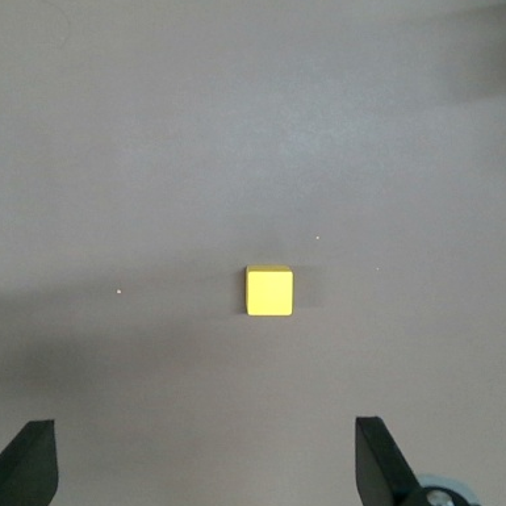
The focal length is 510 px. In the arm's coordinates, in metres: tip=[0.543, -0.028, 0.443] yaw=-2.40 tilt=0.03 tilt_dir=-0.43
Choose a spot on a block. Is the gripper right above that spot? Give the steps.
Block: pixel (268, 291)
Spot straight below the gripper: (231, 258)
Offset right in the image ≈ 0.043 m
Offset up in the image ≈ -0.033 m
Image right, in the arm's axes = (cos(yaw), sin(yaw)) = (cos(-2.40), sin(-2.40)) = (-0.737, -0.675)
Image up, in the arm's axes = (-sin(yaw), cos(yaw)) = (0.675, -0.737)
Move = offset right × image right + offset up × image up = 0.043 × (-0.737, -0.675) + (-0.033) × (0.675, -0.737) = (-0.054, -0.005) m
Goal = tip + move = (0.543, -0.028) + (-0.054, -0.005) = (0.489, -0.033) m
Distance to move = √((-0.054)² + (-0.005)²) = 0.054 m
Lined up (within 0.02 m)? 0.054 ≥ 0.02, so no
